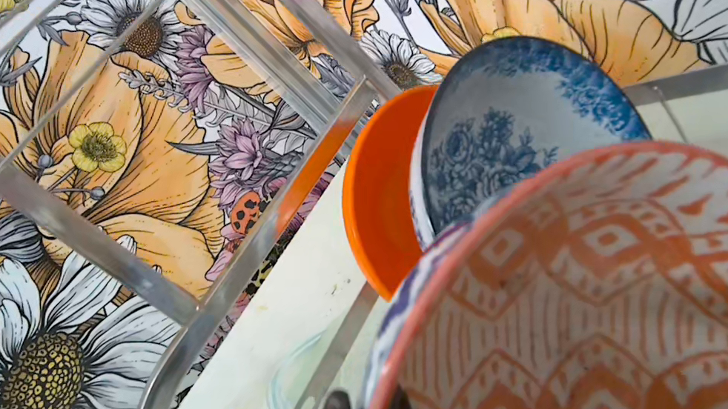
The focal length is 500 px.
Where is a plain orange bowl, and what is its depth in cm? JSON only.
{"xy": [377, 170], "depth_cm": 22.8}
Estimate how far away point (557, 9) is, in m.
0.367
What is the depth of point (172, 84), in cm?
65.2
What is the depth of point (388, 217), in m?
0.223
